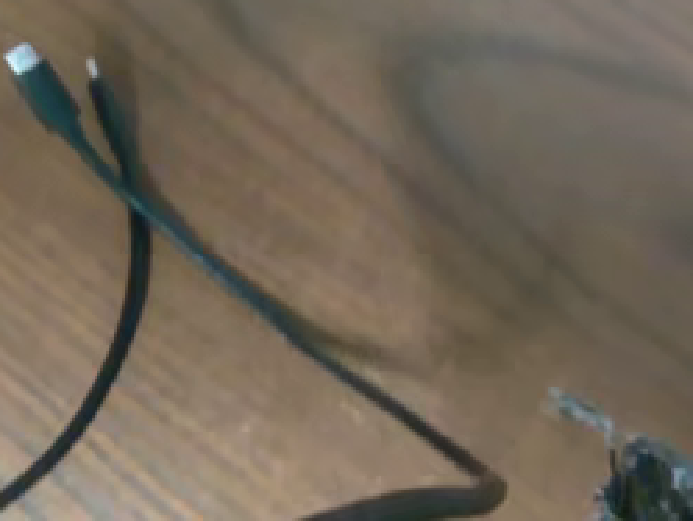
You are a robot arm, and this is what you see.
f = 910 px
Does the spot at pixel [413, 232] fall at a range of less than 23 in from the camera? Yes.
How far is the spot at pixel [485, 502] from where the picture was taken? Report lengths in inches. 10.6 in.
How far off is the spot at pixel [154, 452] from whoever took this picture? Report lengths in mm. 265 mm.
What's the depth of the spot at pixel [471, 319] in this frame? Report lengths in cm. 28.2 cm.
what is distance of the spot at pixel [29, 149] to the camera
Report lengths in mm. 285 mm.
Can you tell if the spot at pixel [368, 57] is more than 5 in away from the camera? Yes.
